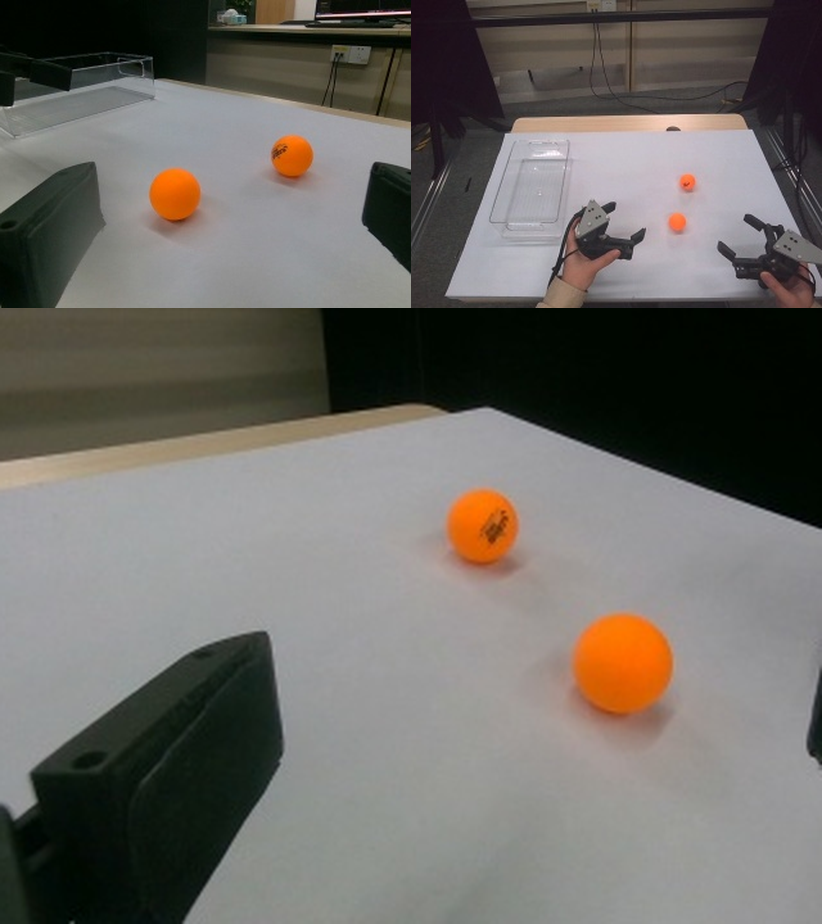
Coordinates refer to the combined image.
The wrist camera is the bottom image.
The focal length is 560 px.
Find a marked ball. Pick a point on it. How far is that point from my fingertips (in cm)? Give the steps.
Where the fingertips would meet: pixel (536, 653), depth: about 11.4 cm
Marked ball: pixel (481, 527), depth: about 29.6 cm
Forward = object depth - fingertip depth = 29.6 - 11.4 = 18.2 cm
Right of the fingertips: about -1.3 cm
Down from the fingertips: about -5.5 cm
Total distance = sqrt(forward^2 + right^2 + down^2) = sqrt(18.2^2 + (-1.3)^2 + (-5.5)^2) = 19.1 cm
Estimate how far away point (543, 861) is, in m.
0.17
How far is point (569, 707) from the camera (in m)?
0.23
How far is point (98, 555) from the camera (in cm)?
27.6
